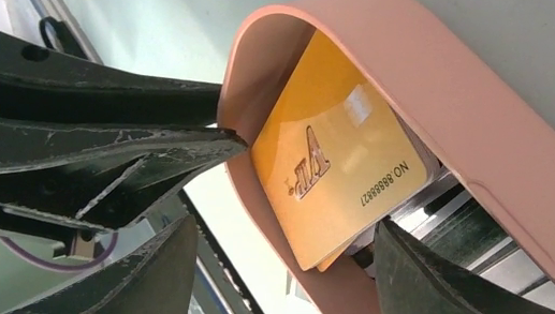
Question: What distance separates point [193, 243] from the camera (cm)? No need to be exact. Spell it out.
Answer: fourteen centimetres

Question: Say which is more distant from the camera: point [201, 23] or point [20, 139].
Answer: point [201, 23]

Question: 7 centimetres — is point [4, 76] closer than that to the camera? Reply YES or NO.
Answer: NO

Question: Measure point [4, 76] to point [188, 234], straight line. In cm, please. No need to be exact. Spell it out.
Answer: nine centimetres

